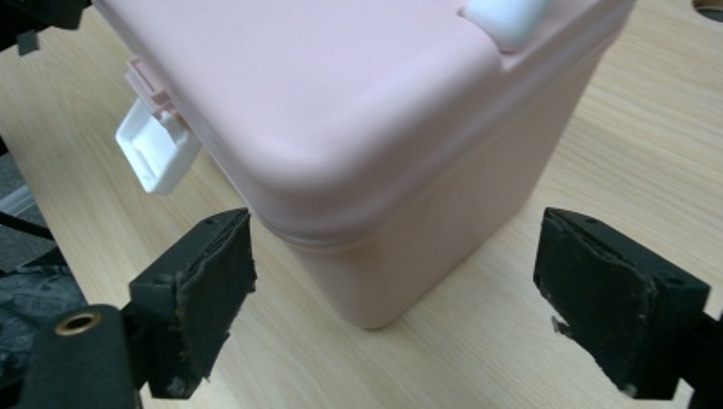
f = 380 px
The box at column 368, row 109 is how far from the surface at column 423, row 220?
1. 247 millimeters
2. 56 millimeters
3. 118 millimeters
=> 2
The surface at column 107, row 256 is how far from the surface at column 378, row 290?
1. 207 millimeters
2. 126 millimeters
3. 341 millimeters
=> 1
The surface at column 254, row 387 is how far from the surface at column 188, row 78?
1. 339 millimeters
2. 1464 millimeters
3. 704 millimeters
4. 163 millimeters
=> 4
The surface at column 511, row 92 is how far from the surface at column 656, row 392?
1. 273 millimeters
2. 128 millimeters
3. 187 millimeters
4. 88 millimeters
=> 4
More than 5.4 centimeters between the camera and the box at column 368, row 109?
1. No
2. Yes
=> 2
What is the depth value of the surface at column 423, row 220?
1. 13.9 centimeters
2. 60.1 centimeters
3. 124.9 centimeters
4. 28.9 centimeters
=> 1
